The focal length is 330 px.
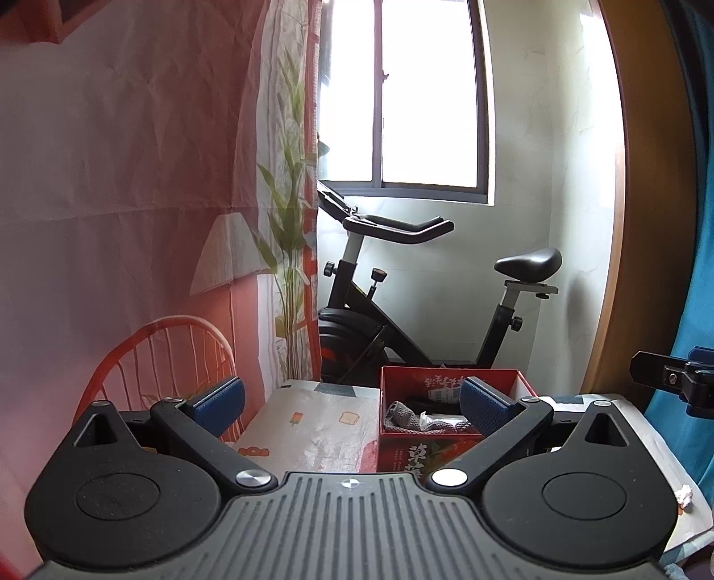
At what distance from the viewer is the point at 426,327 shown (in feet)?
4.515

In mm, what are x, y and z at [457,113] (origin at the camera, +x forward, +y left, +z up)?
(1219, -447, 793)

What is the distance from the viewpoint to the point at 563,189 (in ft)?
3.287

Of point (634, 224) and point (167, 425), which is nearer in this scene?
point (167, 425)

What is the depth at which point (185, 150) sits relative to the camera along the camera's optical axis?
0.379 m

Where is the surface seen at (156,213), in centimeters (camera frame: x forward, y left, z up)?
(34.7, 23.8, 10.5)

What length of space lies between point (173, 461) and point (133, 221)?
13.64 inches

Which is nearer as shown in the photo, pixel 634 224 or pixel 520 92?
pixel 634 224

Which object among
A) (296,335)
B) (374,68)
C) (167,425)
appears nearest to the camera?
(167,425)

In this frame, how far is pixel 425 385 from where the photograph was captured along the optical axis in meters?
0.649

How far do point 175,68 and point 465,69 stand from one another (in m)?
1.301

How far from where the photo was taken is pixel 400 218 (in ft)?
4.267

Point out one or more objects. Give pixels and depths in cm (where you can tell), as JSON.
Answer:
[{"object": "table", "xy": [313, 424], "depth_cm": 65.0}, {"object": "window", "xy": [402, 89]}, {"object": "printed curtain", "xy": [134, 201], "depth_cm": 30.6}, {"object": "white scrap", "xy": [684, 495]}, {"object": "red cardboard box", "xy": [446, 379], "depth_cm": 64.2}, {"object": "black exercise bike", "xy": [378, 318], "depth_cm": 113.2}]

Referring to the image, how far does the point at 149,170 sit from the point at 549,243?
134.2 cm

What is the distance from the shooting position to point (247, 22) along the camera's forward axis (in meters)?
0.428

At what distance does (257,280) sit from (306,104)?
1.380ft

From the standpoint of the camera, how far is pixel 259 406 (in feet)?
2.251

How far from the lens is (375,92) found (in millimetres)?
1256
